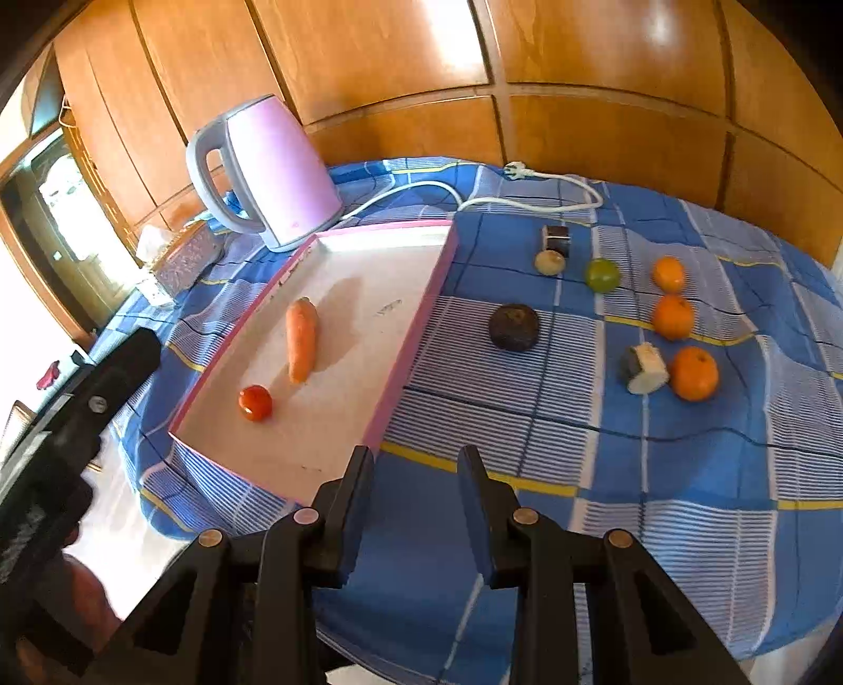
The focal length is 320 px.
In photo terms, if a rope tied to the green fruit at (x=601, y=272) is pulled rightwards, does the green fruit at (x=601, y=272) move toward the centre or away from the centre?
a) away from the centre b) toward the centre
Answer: a)
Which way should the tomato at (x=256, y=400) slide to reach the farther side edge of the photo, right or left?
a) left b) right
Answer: b)
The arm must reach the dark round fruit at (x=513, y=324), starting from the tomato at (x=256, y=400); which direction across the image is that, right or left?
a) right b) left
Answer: a)
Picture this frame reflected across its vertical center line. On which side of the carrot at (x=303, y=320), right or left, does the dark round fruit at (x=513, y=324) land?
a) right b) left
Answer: b)
